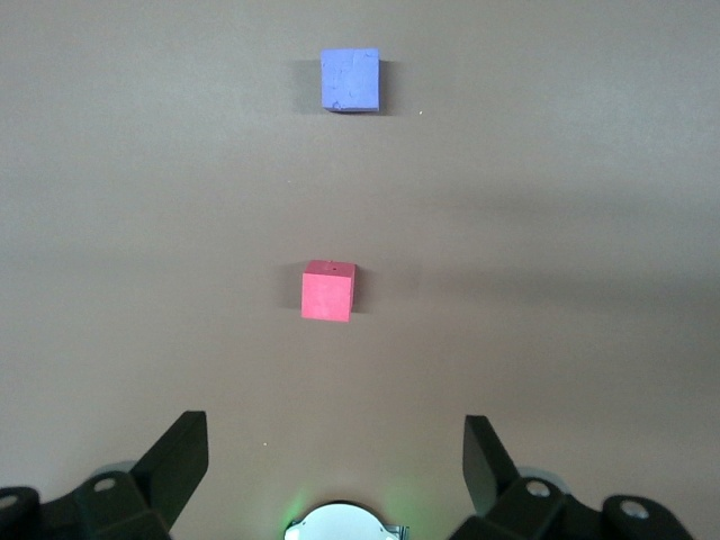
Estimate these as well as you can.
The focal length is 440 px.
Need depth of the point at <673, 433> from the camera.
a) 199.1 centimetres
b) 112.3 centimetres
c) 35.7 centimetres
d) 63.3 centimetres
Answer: d
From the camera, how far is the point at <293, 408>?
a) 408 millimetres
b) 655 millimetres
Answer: b
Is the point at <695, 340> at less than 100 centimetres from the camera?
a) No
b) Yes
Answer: b
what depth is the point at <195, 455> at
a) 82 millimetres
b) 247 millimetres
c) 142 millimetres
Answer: c
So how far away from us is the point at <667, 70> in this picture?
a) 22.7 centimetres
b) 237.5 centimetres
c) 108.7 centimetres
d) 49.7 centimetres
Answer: d
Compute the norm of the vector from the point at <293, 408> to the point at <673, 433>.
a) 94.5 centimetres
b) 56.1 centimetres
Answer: b
